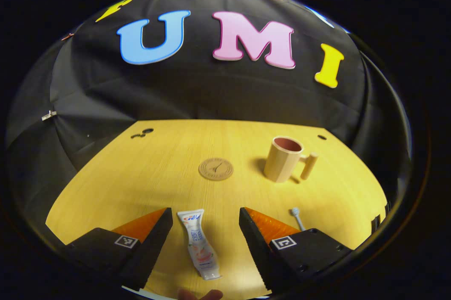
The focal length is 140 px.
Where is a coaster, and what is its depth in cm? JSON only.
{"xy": [216, 169], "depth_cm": 36.2}
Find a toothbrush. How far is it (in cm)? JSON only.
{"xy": [295, 209], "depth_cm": 22.4}
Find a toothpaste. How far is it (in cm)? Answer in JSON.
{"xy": [201, 244], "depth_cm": 17.3}
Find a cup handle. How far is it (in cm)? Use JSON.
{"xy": [310, 159], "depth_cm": 25.0}
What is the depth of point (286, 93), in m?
0.497
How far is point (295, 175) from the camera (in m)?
0.329
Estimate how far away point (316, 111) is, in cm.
53.6
